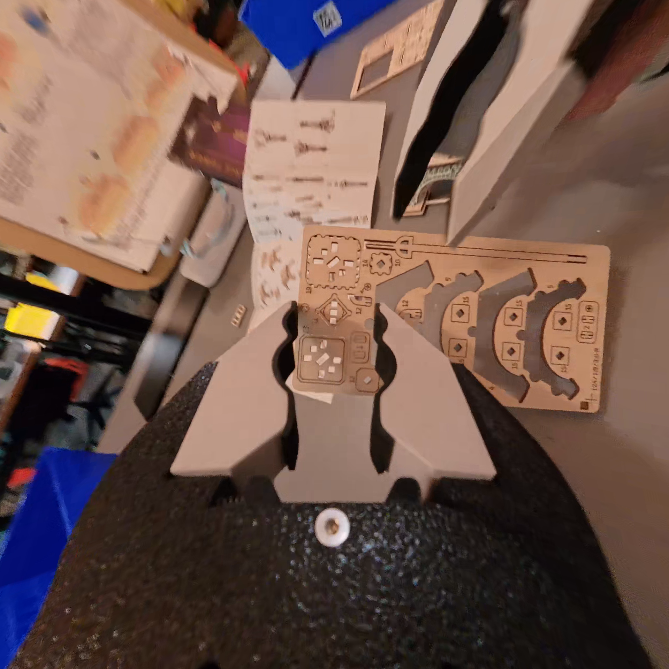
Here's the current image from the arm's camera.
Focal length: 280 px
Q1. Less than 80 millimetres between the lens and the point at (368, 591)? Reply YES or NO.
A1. YES

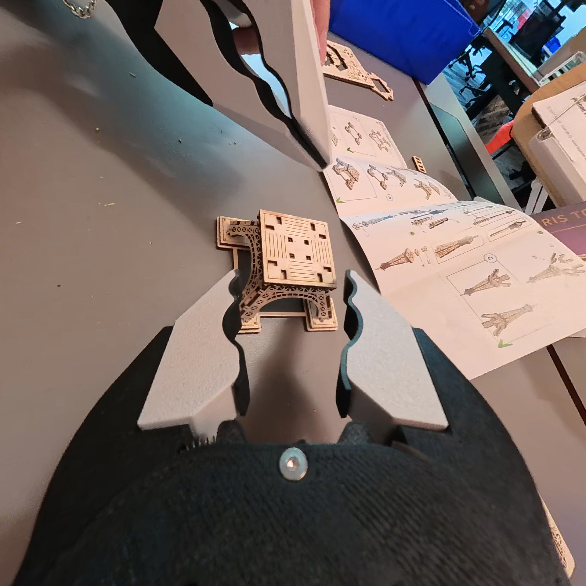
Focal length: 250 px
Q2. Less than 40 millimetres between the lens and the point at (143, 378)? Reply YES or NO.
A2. NO

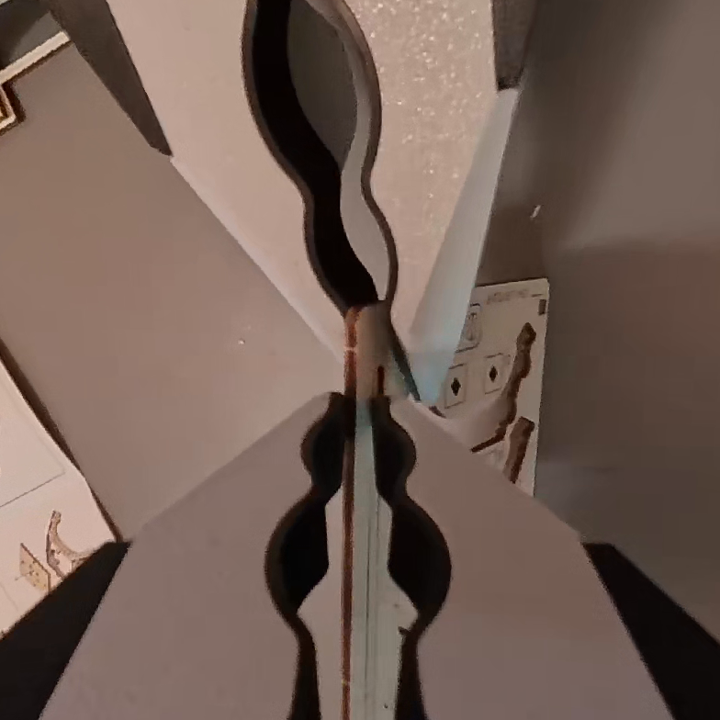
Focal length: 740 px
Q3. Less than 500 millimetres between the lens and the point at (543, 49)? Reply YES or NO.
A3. YES

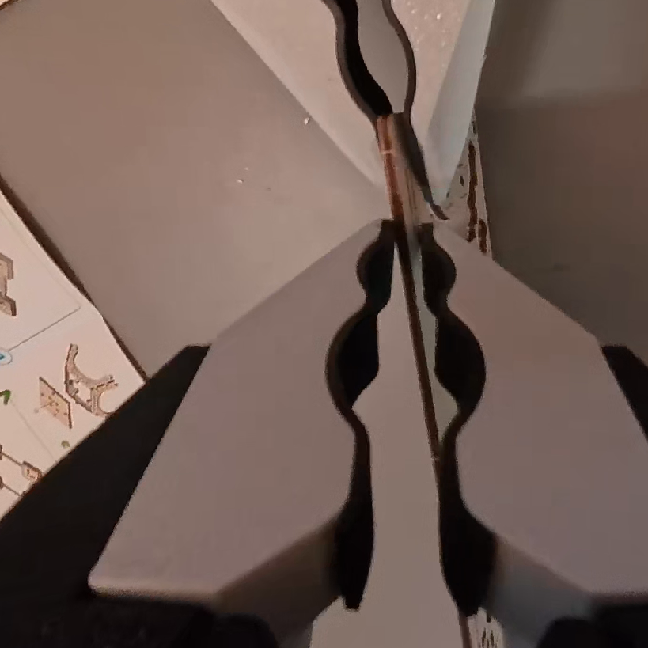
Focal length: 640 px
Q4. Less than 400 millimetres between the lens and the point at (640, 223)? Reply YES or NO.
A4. YES

